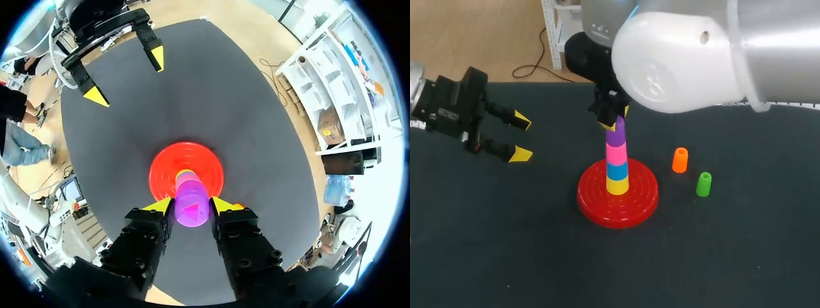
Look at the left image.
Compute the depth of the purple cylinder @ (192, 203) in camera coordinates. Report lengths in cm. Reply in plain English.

From the lens, the purple cylinder @ (192, 203) is about 9.1 centimeters away.

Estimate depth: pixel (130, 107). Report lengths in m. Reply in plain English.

The estimated depth of pixel (130, 107) from the camera is 0.315 meters.

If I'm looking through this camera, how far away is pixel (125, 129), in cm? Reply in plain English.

Along the camera's viewing axis, pixel (125, 129) is 30.8 centimeters out.

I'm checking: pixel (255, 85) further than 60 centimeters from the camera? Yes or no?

No

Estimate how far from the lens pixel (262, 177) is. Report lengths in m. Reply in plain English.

In camera coordinates, pixel (262, 177) has a depth of 0.338 meters.

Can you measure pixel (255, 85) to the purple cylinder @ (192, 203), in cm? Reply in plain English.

distance from pixel (255, 85) to the purple cylinder @ (192, 203) is roughly 40.7 centimeters

